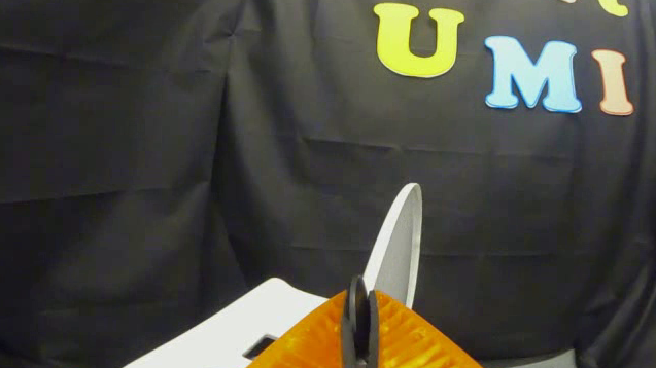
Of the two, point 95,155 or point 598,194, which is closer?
point 95,155

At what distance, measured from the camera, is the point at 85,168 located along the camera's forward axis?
657mm

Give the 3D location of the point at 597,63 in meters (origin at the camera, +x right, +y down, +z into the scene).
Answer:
(0.956, -0.484, 0.846)

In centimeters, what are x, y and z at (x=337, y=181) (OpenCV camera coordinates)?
(2.8, -0.9, 105.4)

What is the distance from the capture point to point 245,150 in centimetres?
105.4

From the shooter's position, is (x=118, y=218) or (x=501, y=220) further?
(x=501, y=220)

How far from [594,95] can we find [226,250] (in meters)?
1.442

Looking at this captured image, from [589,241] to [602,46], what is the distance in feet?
2.753

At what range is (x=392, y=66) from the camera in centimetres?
99.8

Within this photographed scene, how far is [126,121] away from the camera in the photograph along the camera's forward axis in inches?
29.24

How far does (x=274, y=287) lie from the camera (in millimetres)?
527

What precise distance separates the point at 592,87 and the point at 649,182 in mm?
465

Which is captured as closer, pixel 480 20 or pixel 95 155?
pixel 95 155

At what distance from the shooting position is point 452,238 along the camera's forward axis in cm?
100.3

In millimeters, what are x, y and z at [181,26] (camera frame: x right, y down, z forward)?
(-445, -508, 816)

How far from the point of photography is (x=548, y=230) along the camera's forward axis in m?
0.942

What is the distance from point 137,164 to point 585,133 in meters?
1.382

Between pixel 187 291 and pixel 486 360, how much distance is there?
1.105m

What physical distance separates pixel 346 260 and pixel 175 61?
0.870m

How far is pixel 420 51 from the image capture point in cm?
98.1

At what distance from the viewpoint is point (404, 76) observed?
99.5cm
